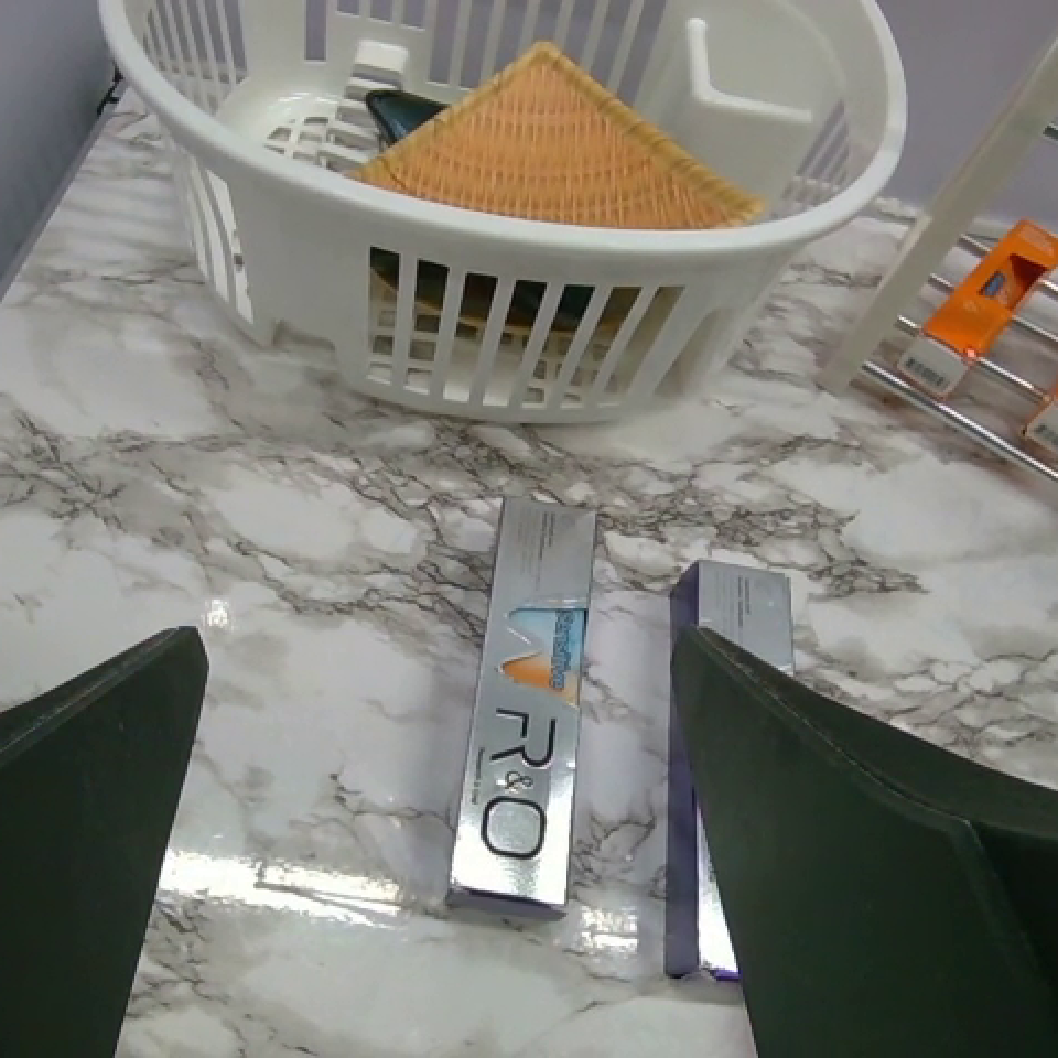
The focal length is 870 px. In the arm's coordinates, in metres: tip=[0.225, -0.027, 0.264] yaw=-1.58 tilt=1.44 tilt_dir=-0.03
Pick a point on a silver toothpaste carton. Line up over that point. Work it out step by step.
Silver toothpaste carton: at (521, 761)
Going straight down, the gripper lands at: (368, 900)
Gap right in the image: about 0.060 m
Gap up in the image: about 0.049 m
Image right, in the arm's axes = (cos(yaw), sin(yaw)) = (cos(-1.58), sin(-1.58)) = (-0.009, -1.000)
Image up, in the arm's axes = (-sin(yaw), cos(yaw)) = (1.000, -0.009)
Move = gap right * image right + gap up * image up = 0.060 * (-0.009, -1.000) + 0.049 * (1.000, -0.009) = (0.048, -0.060) m
New position = tip + move = (0.225, -0.027) + (0.048, -0.060) = (0.273, -0.087) m
Length of the move = sqrt(0.048^2 + (-0.060)^2) = 0.077 m
Lined up to begin with (within 0.02 m)? 0.077 >= 0.02, so no
